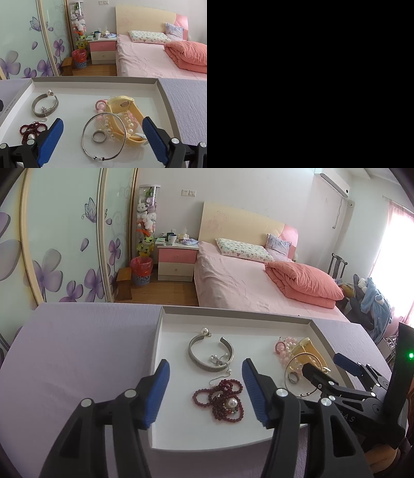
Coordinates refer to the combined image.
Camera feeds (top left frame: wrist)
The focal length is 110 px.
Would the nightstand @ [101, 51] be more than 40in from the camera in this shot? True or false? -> true
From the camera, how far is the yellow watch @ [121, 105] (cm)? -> 16.8cm
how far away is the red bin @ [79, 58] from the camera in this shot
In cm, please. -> 174.8cm
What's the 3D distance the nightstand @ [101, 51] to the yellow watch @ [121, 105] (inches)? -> 67.9in
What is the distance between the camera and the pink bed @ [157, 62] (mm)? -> 1010mm
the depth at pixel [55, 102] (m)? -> 0.224m
